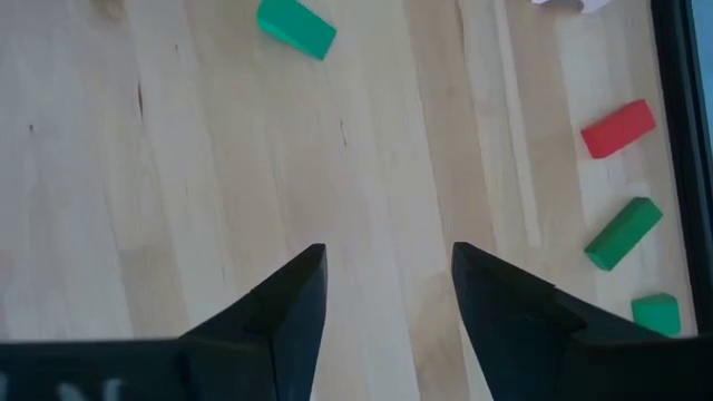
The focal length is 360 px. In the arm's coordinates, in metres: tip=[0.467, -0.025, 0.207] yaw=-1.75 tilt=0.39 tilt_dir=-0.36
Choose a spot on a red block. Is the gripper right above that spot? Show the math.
Red block: pixel (630, 123)
Spot straight below the gripper: (348, 225)
Error right in the image ≈ 0.260 m
Error up in the image ≈ 0.097 m
Image right, in the arm's axes = (cos(yaw), sin(yaw)) = (cos(-1.75), sin(-1.75)) = (-0.178, -0.984)
Image up, in the arm's axes = (-sin(yaw), cos(yaw)) = (0.984, -0.178)
Move = error right * image right + error up * image up = 0.260 * (-0.178, -0.984) + 0.097 * (0.984, -0.178) = (0.049, -0.273) m
New position = tip + move = (0.467, -0.025) + (0.049, -0.273) = (0.516, -0.298) m
Distance to move = sqrt(0.049^2 + (-0.273)^2) = 0.277 m
Lined up (within 0.02 m)? 0.277 >= 0.02, so no
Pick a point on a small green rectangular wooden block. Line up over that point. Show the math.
Small green rectangular wooden block: pixel (654, 307)
Spot straight below the gripper: (348, 225)
Error right in the image ≈ 0.296 m
Error up in the image ≈ -0.078 m
Image right, in the arm's axes = (cos(yaw), sin(yaw)) = (cos(-1.75), sin(-1.75)) = (-0.178, -0.984)
Image up, in the arm's axes = (-sin(yaw), cos(yaw)) = (0.984, -0.178)
Move = error right * image right + error up * image up = 0.296 * (-0.178, -0.984) + (-0.078) * (0.984, -0.178) = (-0.129, -0.277) m
New position = tip + move = (0.467, -0.025) + (-0.129, -0.277) = (0.338, -0.302) m
Distance to move = sqrt((-0.129)^2 + (-0.277)^2) = 0.306 m
Lined up already (within 0.02 m)? 0.306 >= 0.02, so no
